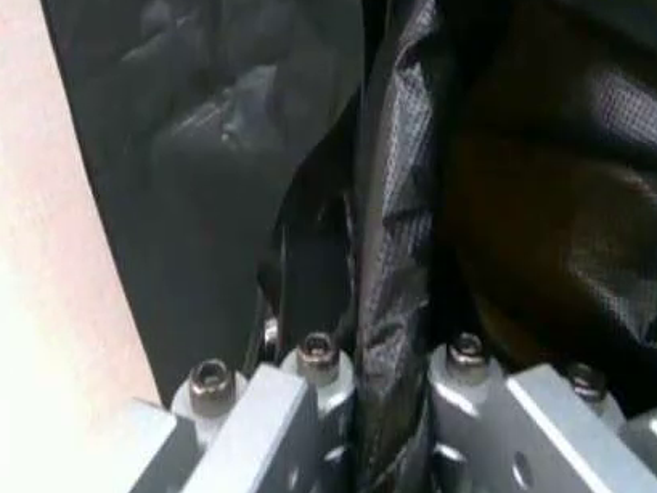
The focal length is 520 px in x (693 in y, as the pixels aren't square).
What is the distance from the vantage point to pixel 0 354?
0.25m

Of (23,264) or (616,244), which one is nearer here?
(616,244)

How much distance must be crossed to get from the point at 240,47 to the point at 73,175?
9.6cm

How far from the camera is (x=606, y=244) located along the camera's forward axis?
9.8cm

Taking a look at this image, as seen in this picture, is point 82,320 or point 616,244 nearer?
point 616,244

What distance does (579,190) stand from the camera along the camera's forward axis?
0.10m

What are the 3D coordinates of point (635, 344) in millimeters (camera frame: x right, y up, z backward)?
(57, -13, -98)

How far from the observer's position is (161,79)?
24.0cm

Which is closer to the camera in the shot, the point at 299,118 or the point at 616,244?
the point at 616,244

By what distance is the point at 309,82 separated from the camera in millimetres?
291

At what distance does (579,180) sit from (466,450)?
0.04m

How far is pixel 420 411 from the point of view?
0.10 m

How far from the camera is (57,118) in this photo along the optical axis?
0.24 metres

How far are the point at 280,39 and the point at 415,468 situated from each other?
0.22m

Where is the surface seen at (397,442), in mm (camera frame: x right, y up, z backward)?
(12, -26, -93)

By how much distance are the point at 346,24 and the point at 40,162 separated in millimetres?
168

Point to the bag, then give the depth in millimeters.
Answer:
(575, 156), 99 millimeters

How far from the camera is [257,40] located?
0.27m
